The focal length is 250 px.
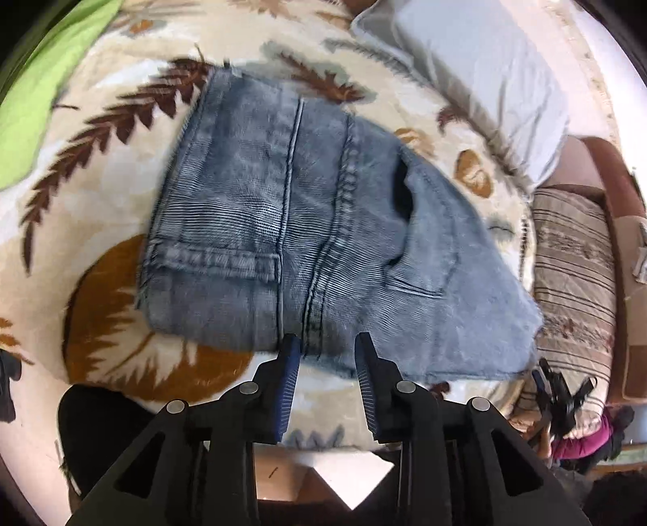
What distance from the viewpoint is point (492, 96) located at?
0.978 feet

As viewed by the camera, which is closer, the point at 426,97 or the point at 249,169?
the point at 249,169

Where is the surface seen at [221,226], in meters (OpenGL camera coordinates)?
(-0.057, 0.026, -0.128)

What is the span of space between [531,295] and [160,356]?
755mm

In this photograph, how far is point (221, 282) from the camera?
12.7 centimetres

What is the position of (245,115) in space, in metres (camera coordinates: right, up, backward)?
(-0.056, 0.112, -0.144)

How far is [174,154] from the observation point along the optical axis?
0.406 feet

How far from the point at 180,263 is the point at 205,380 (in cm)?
6.6

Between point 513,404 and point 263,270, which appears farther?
point 513,404

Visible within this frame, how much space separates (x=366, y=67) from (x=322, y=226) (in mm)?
289

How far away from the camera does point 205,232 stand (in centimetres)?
12.4

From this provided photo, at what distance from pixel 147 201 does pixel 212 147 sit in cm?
5.3

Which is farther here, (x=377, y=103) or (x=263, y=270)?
(x=377, y=103)

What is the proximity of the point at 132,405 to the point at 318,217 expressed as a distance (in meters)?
0.17

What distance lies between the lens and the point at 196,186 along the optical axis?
0.413ft

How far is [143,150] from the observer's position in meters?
0.11

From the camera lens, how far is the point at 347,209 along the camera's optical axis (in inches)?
6.54

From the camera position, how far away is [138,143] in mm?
111

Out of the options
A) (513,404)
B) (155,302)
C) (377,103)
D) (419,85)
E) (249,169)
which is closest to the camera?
(155,302)

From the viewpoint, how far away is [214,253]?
0.12 metres

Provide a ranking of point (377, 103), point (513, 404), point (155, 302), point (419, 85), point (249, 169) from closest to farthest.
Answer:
point (155, 302) → point (249, 169) → point (377, 103) → point (419, 85) → point (513, 404)

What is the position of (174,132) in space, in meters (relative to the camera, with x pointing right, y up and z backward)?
(-0.100, 0.095, -0.125)

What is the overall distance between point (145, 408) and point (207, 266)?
0.305 ft
